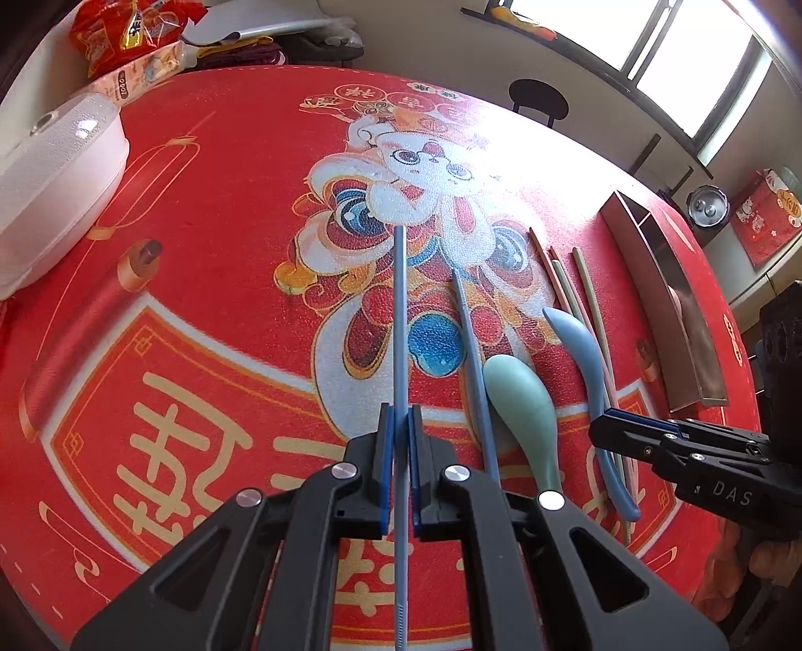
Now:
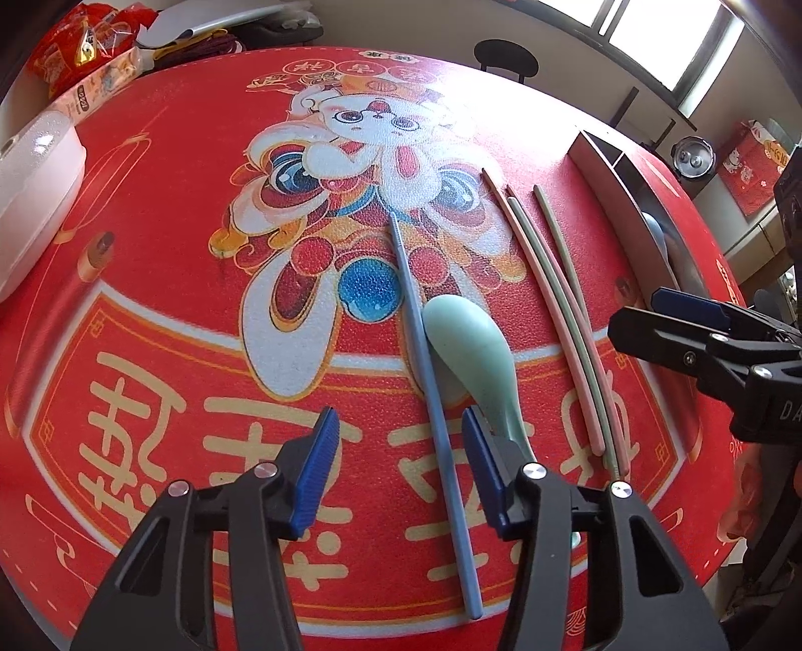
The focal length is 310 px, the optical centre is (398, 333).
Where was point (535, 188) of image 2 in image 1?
[574, 250]
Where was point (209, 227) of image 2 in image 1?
[273, 258]
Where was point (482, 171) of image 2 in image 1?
[530, 230]
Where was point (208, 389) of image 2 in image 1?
[277, 429]
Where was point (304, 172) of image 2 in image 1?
[368, 213]
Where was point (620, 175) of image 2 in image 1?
[646, 237]
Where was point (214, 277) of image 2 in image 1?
[281, 312]
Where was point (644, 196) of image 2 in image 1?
[665, 257]
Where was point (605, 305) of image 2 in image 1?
[628, 366]
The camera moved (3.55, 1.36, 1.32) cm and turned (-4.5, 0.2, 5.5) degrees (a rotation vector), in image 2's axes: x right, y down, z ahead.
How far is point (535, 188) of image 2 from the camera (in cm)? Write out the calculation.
Same point in image 1: (574, 250)
Lens distortion: too large to triangulate
Estimated depth ≈ 22.6 cm
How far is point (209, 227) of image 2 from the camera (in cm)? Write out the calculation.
Same point in image 1: (273, 258)
Lens distortion: too large to triangulate
Estimated depth ≈ 15.9 cm
